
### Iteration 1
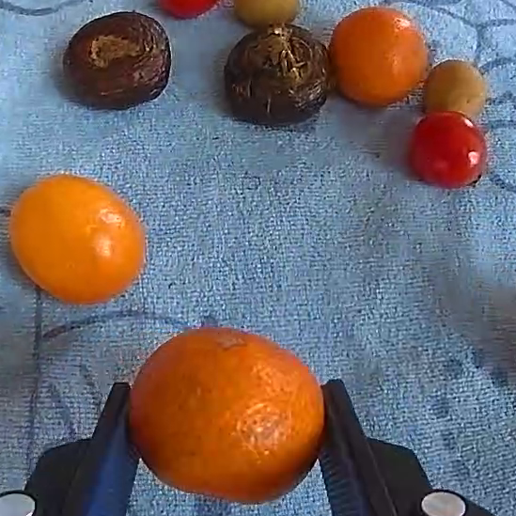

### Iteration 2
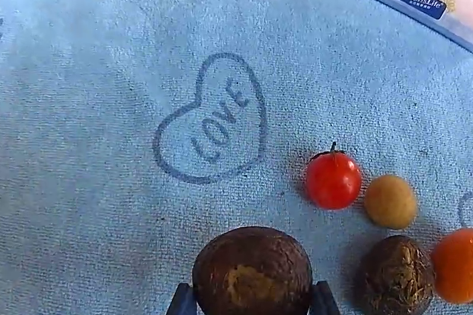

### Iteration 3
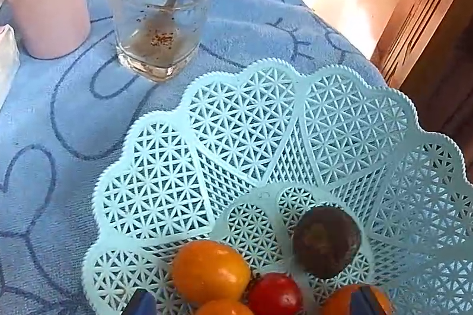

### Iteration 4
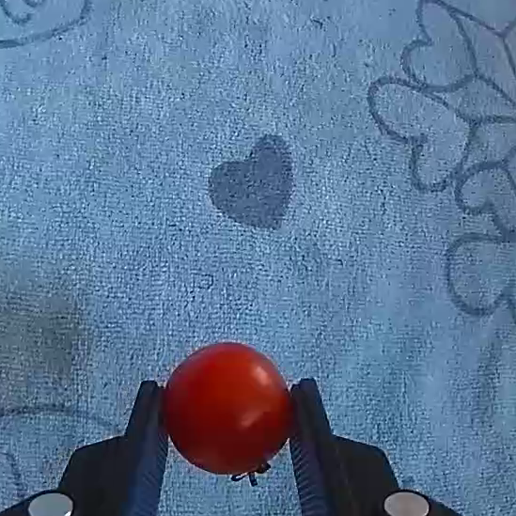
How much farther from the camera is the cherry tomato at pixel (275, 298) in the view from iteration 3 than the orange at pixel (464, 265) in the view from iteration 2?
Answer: 3 cm.
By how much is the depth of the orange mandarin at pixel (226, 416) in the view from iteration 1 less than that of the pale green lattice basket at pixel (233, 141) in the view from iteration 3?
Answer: 12 cm.
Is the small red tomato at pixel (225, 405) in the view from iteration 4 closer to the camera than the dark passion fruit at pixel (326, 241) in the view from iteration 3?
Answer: Yes.
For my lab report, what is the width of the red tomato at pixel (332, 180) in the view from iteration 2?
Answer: Around 3 cm.
